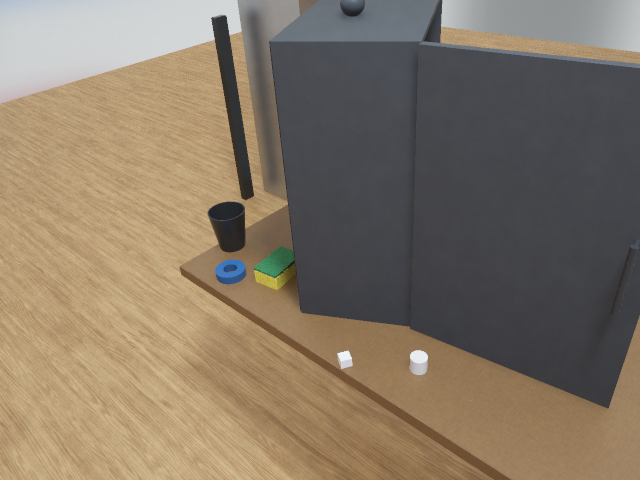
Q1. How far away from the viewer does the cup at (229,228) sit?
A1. 1.32 meters

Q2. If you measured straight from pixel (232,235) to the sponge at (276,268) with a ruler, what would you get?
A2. 0.17 meters

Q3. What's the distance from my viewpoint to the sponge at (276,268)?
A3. 1.23 meters

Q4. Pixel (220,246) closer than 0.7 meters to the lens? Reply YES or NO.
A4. NO

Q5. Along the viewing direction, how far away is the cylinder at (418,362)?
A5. 0.99 meters

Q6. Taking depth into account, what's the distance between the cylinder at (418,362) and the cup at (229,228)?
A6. 0.57 meters

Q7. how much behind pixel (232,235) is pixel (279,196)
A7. 1.67 meters

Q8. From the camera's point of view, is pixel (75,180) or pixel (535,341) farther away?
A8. Pixel (75,180)

